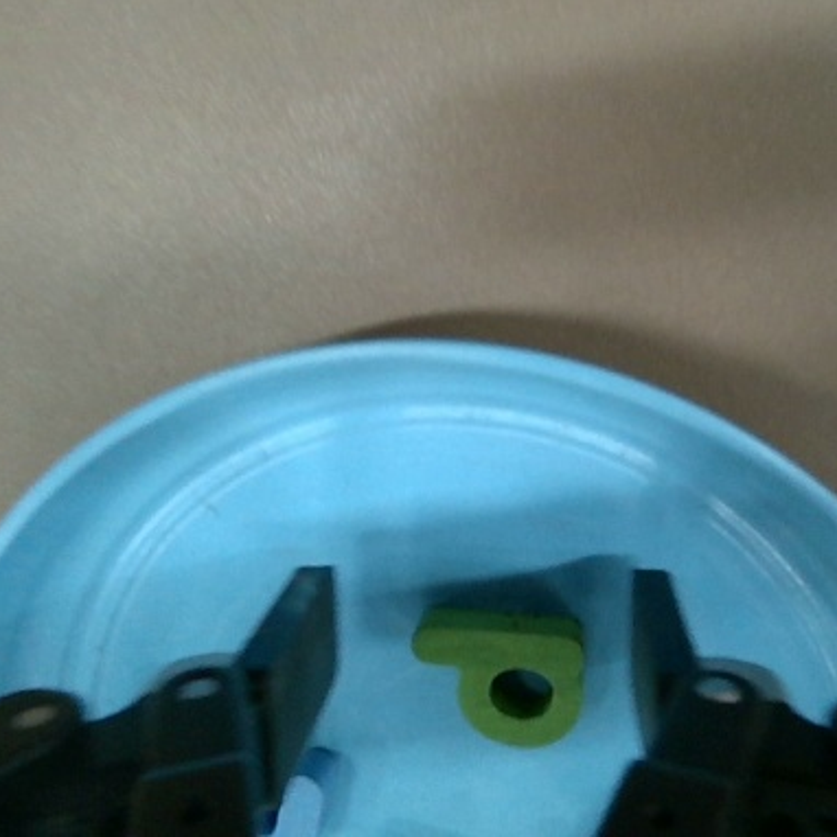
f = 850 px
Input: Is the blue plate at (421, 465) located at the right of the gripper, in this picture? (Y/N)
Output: N.
